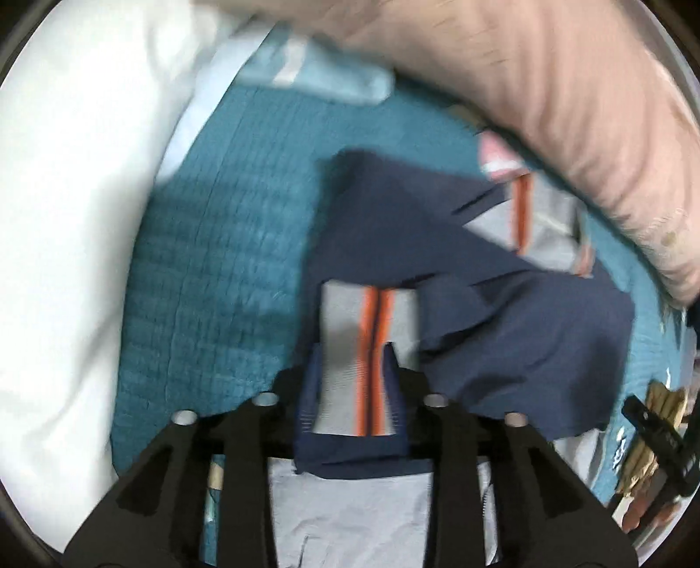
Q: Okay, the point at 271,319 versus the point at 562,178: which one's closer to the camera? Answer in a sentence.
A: Weighing the point at 271,319 against the point at 562,178 for camera distance, the nearer is the point at 271,319.
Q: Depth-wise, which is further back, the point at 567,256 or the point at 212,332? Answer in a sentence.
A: Between the point at 212,332 and the point at 567,256, the one that lies farther from the camera is the point at 567,256.
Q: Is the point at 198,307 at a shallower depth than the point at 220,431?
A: No
